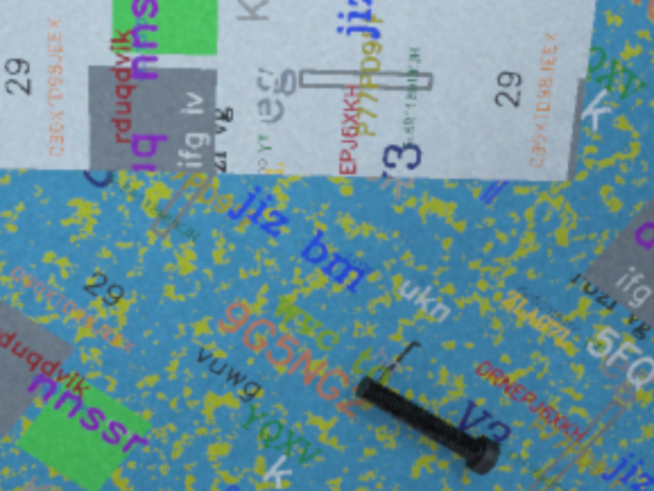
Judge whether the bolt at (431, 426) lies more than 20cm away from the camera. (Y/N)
Y
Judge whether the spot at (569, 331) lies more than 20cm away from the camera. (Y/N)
Y
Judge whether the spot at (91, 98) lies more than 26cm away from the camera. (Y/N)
Y
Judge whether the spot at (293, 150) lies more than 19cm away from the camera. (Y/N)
Y
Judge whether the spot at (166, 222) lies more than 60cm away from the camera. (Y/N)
N
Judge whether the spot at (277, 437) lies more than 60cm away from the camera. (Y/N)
N
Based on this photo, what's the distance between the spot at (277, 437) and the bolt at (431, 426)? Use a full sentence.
As the crow flies, the spot at (277, 437) to the bolt at (431, 426) is 5.2cm.
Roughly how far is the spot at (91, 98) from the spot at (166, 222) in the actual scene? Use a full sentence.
Going straight from the spot at (91, 98) to the spot at (166, 222) covers 4.6cm.
